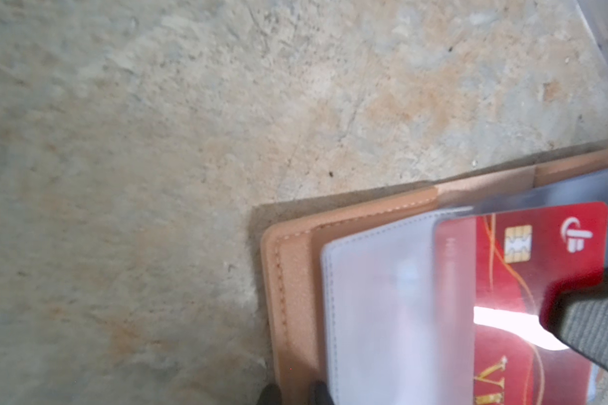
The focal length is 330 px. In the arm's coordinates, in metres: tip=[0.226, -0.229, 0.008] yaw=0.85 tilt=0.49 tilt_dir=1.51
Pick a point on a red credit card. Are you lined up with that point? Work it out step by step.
Red credit card: pixel (507, 255)
Going straight down, the gripper lands at: (286, 395)
Gap right in the picture ≈ 0.079 m
Gap up in the picture ≈ 0.032 m
Picture right, in the arm's axes = (cos(yaw), sin(yaw)) = (cos(0.85), sin(0.85)) = (0.660, 0.751)
Picture up, in the arm's axes = (-sin(yaw), cos(yaw)) = (-0.751, 0.660)
Move = gap right · picture right + gap up · picture up = 0.079 · (0.660, 0.751) + 0.032 · (-0.751, 0.660) = (0.028, 0.080) m
Target = tip + move = (0.226, -0.229) + (0.028, 0.080) = (0.254, -0.149) m
Distance to move = √(0.028² + 0.080²) = 0.085 m
Lined up (within 0.02 m)? 0.085 ≥ 0.02, so no
